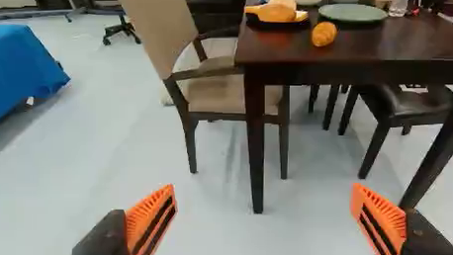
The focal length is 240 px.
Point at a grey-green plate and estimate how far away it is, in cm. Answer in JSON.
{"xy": [343, 12], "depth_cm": 91.7}
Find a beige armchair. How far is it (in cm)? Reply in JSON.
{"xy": [153, 4], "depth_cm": 80.8}
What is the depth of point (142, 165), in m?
1.271
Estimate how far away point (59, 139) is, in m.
1.441
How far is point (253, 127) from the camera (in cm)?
72.2
